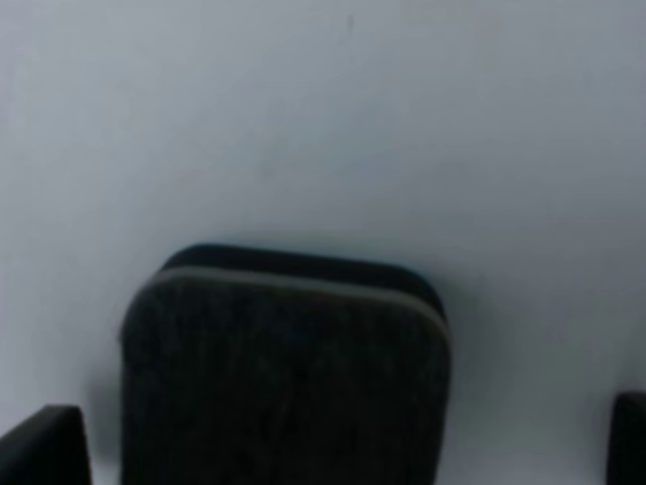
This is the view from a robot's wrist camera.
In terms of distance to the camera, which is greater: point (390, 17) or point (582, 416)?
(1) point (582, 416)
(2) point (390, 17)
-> (1)
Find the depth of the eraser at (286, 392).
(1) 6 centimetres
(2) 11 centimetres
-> (2)
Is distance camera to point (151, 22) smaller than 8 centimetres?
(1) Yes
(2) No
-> (2)
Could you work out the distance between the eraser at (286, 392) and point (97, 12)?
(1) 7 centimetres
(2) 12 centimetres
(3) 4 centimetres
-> (1)
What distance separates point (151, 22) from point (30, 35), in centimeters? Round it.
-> 2 centimetres
